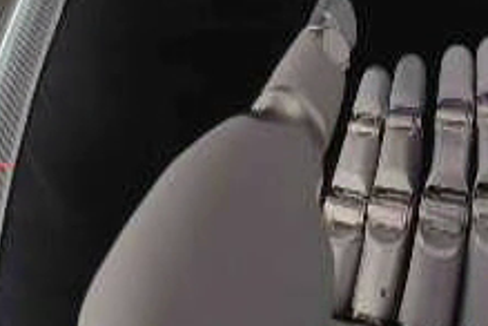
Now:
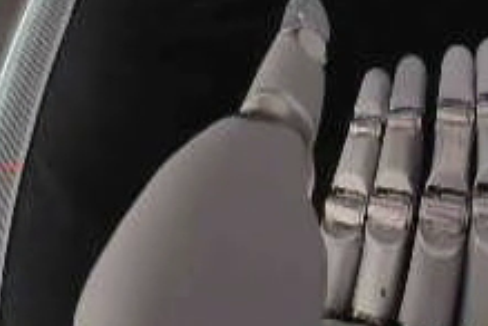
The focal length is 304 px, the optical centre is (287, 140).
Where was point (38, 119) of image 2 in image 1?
[31, 117]
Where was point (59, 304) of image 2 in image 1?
[51, 304]
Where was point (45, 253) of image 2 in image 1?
[38, 252]
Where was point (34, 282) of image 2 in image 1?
[27, 282]
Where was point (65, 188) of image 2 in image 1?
[57, 187]
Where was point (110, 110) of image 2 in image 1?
[101, 107]
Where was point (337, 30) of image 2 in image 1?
hidden
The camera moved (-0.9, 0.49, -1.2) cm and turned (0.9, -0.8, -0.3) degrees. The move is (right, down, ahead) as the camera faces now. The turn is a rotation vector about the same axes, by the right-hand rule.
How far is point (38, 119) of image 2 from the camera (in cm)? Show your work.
Match in image 1: (31, 117)
Lens distortion: too large to triangulate
Depth by eye ≈ 112.5 cm
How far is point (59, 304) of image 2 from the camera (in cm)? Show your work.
Match in image 1: (51, 304)
Lens distortion: too large to triangulate
Depth by eye ≈ 81.1 cm
